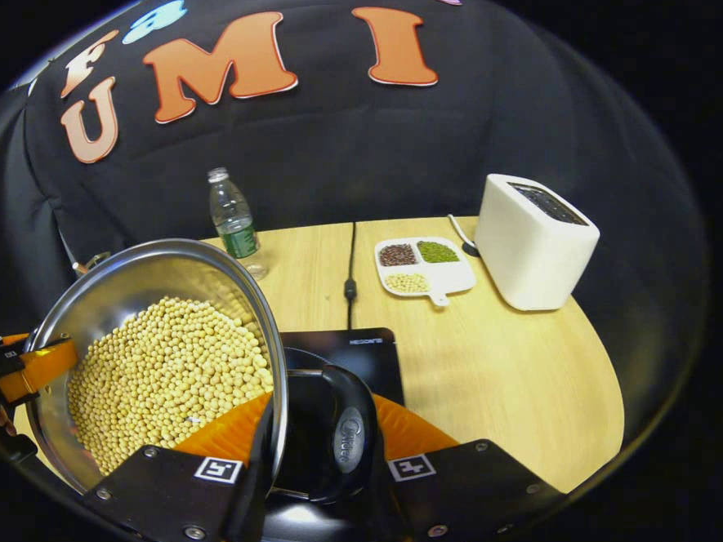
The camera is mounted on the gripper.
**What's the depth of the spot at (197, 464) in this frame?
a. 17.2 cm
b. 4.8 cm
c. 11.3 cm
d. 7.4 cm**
b.

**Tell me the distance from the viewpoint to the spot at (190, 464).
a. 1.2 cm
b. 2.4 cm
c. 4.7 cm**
c.

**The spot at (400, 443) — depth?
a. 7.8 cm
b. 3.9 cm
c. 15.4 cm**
a.

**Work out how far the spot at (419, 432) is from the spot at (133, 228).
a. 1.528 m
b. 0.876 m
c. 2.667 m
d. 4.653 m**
b.

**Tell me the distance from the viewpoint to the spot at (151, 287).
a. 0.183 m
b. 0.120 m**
a.

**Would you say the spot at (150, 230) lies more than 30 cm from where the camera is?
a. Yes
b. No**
a.

